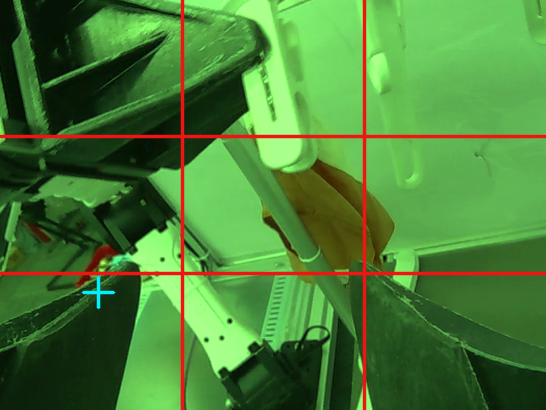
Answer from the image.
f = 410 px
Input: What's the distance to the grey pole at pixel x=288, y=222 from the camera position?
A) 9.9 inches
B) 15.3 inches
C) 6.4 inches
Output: B)
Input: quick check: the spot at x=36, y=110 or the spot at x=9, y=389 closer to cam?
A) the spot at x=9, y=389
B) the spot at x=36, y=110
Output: A)
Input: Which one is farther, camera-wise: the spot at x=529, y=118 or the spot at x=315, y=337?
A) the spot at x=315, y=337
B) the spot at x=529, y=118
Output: A)
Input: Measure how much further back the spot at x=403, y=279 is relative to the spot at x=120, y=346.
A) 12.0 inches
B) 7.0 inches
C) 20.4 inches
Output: C)
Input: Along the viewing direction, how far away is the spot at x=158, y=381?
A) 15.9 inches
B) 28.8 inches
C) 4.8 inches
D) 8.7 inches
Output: B)
